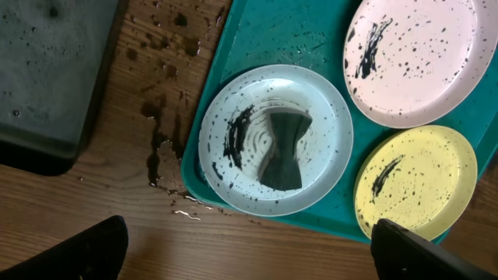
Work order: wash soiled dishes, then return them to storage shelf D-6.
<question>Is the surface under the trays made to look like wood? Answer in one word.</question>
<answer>Yes</answer>
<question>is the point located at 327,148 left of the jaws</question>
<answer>No</answer>
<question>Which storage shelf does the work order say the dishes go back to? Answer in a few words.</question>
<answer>Shelf D-6</answer>
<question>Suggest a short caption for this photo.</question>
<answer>Dirty plates on a teal tray</answer>
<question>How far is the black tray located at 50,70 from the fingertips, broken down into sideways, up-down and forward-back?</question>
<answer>The fingertips will meet the black tray located at 50,70 after a gripper-frame move of 20 centimetres to the left, 2 centimetres up and 19 centimetres forward.</answer>
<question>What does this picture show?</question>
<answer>Three plates with dark smears and specks sit on a teal tray on a wooden surface, with a dark tray at the upper left and dark gripper fingers at the bottom corners.</answer>
